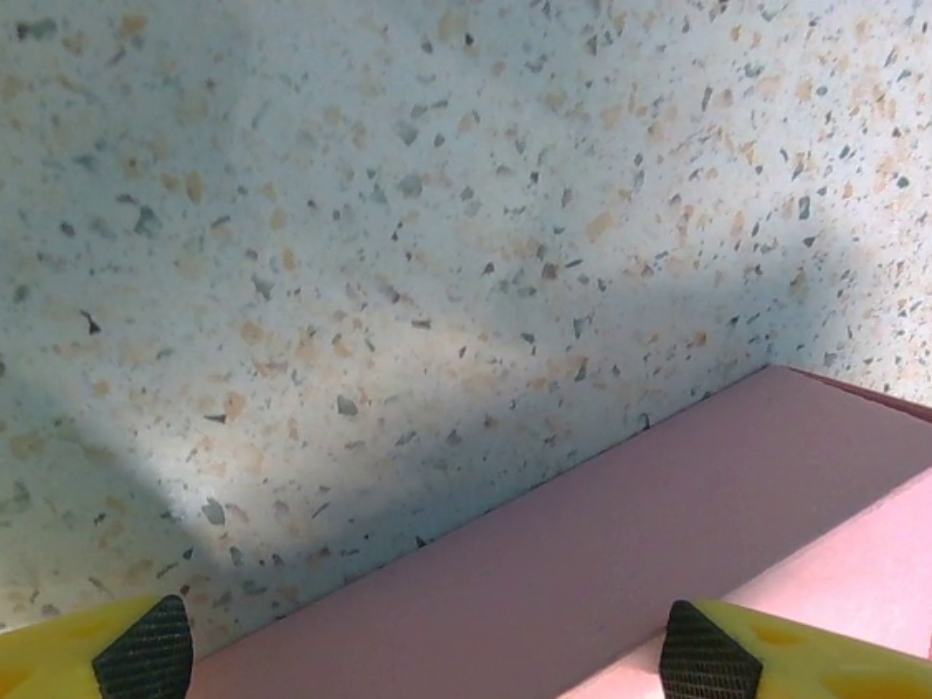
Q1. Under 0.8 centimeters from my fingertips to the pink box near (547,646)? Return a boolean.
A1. false

